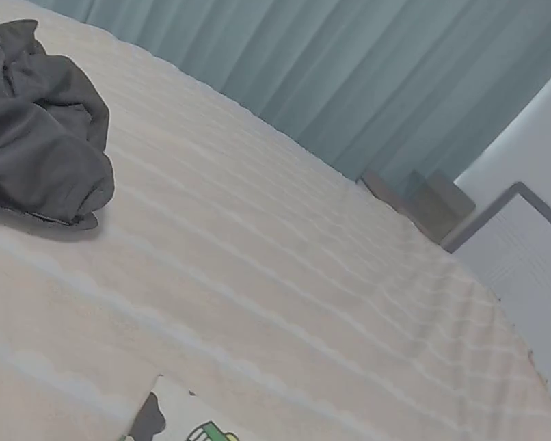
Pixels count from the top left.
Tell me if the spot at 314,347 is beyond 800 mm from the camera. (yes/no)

No

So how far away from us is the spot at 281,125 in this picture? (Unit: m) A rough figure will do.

1.58 m, roughly.

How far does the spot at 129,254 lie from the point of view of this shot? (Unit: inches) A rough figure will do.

Roughly 11 in from the viewpoint.

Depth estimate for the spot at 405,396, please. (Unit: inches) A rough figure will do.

I'd say 16 in.

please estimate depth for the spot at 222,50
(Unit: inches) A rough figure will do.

Roughly 55 in from the viewpoint.

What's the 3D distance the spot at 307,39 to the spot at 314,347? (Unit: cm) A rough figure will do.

The distance is about 135 cm.

